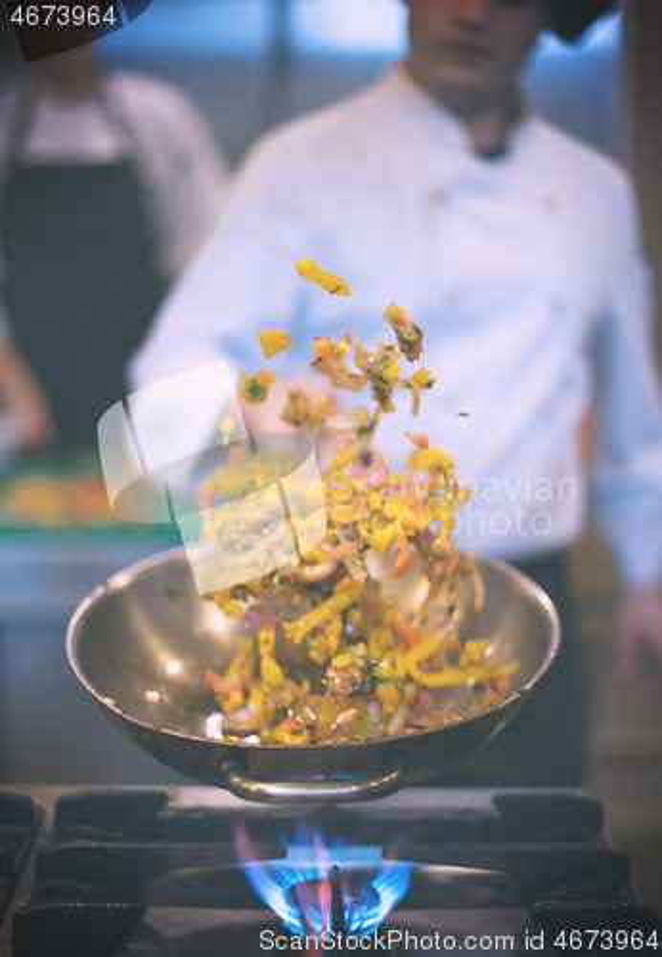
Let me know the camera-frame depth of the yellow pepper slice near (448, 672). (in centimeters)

69.9 cm or so.

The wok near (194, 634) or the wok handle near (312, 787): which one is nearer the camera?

The wok handle.

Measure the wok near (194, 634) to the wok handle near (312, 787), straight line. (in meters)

About 0.217 m, straight-line.

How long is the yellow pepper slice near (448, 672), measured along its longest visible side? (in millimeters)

Probably 68 mm.

